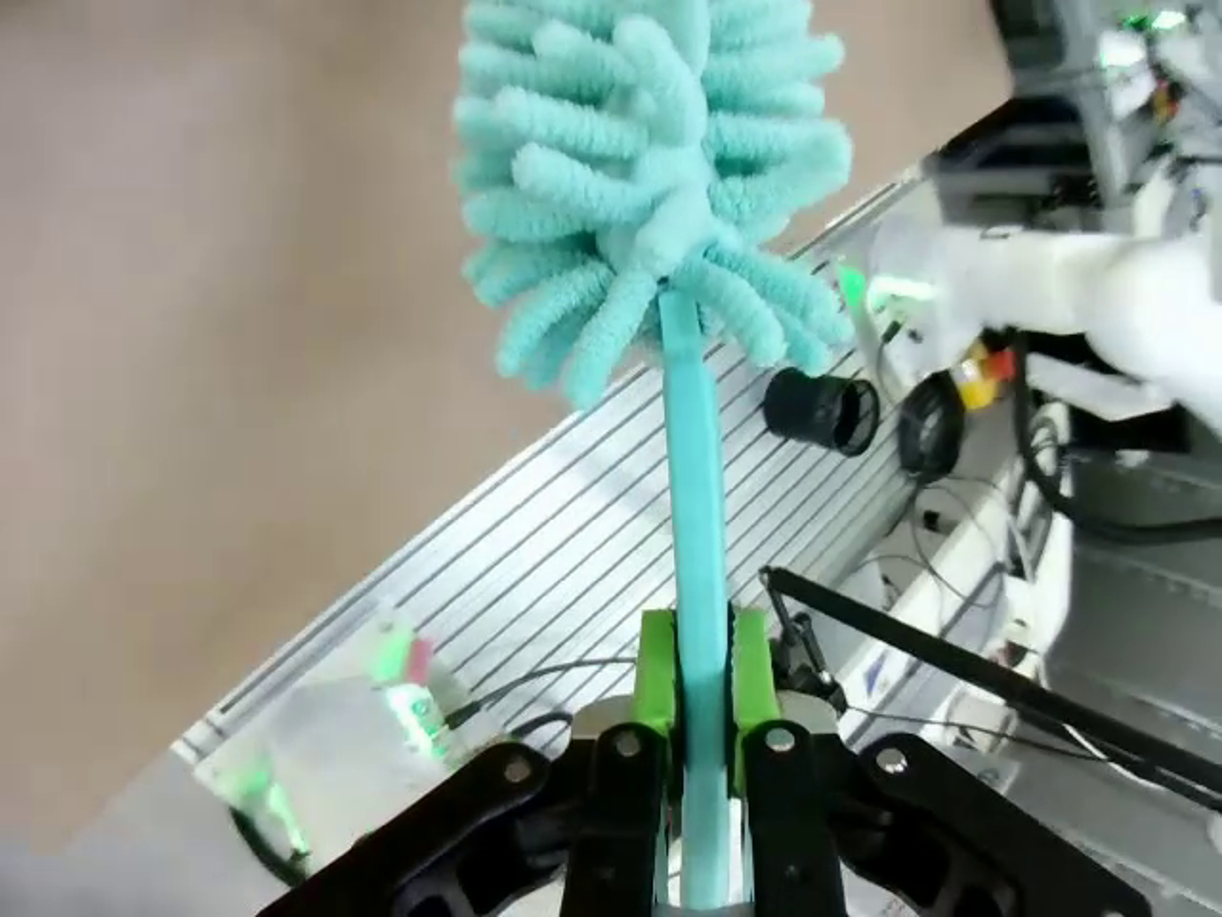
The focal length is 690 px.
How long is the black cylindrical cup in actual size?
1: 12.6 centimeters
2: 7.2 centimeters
1
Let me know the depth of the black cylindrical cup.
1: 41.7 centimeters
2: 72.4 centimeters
2
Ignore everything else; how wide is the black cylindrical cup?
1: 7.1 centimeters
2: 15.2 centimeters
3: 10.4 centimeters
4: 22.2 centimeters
1
